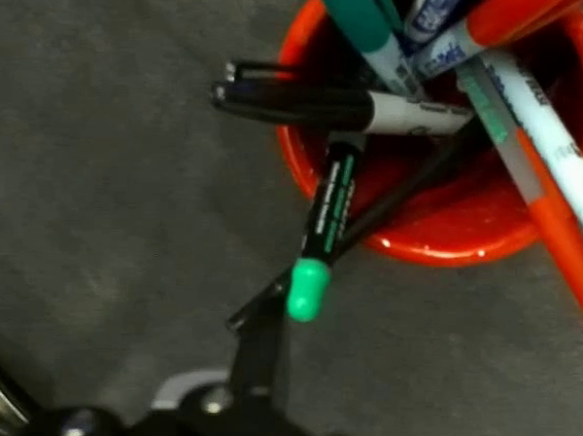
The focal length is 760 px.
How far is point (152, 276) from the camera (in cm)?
35.8
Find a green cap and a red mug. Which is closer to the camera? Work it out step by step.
Green cap: at (309, 282), depth ≈ 19.2 cm
Red mug: at (460, 225), depth ≈ 23.1 cm
Comparison: 19.2 < 23.1
Closer: green cap
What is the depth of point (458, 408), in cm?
35.1
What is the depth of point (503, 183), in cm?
24.0
